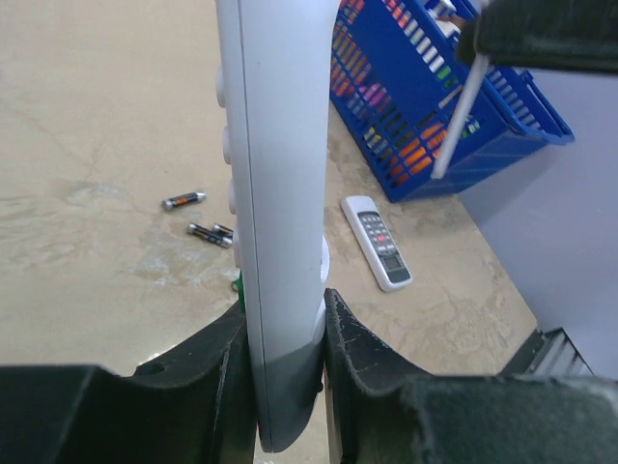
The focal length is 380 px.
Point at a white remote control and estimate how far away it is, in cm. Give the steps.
Location: (389, 268)
Opposite edges: (354, 197), (399, 288)
Apparent size = √((399 - 354)² + (288 - 197)²) = 102 px
Actual size ≈ 13.2 cm
Depth = focal length · actual size / apparent size = 380 · 13.2 / 102 = 49.2 cm
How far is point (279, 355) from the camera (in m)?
0.094
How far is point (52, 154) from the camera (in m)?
0.308
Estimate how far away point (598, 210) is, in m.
0.616
